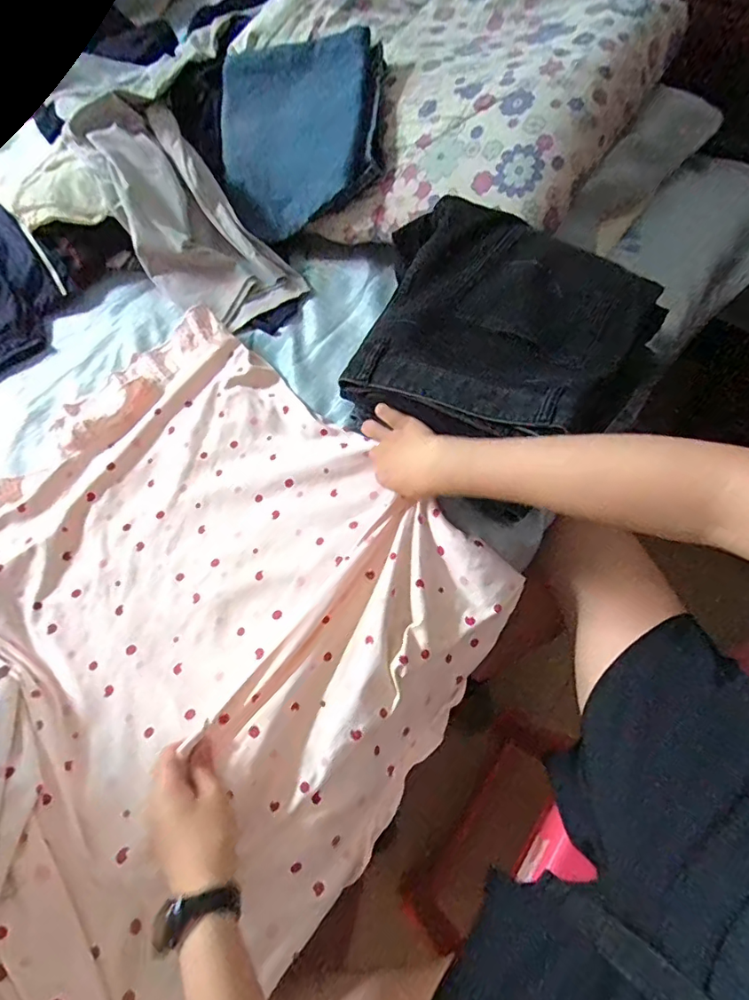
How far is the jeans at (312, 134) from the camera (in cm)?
67.5
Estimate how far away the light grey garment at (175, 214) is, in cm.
70.3
